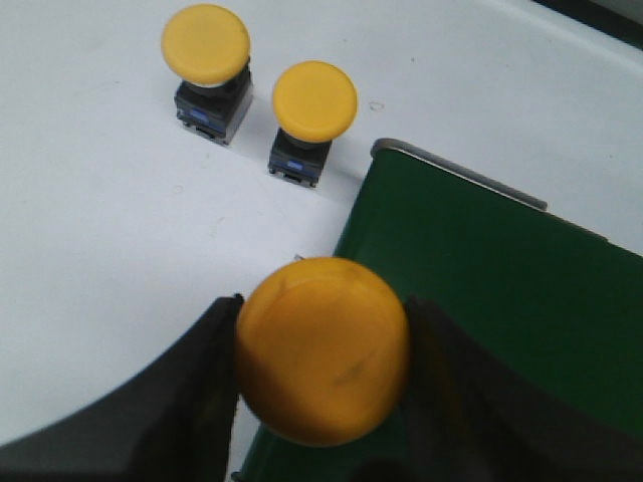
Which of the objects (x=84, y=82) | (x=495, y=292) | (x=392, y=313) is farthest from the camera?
(x=84, y=82)

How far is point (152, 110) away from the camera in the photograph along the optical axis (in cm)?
28.5

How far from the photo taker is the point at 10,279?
0.837 ft

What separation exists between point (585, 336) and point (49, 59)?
0.313 metres

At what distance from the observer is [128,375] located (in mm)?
252

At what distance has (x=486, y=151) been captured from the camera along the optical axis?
11.99 inches

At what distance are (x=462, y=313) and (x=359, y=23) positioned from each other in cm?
19.8

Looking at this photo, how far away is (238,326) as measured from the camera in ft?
0.361

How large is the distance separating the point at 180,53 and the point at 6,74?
0.438 feet

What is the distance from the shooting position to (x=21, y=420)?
24.2 cm

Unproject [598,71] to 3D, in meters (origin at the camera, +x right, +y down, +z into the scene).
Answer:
(0.181, -0.097, 0.327)

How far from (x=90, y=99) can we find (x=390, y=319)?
9.62 inches

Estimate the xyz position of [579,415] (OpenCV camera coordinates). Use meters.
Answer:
(0.038, 0.029, 0.073)

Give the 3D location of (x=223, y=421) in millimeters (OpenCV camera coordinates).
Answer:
(-21, 42, 104)

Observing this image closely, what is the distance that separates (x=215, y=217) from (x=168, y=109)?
0.070 m

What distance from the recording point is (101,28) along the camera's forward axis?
0.961 ft

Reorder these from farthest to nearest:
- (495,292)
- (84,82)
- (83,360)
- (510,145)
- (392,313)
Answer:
(510,145), (84,82), (83,360), (495,292), (392,313)

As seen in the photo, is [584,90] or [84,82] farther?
[584,90]

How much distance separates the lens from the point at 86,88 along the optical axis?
0.283 metres

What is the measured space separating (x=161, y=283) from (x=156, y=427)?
8.13 inches

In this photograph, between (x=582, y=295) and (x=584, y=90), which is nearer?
(x=582, y=295)

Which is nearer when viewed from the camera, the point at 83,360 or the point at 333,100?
the point at 333,100

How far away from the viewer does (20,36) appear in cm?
28.6
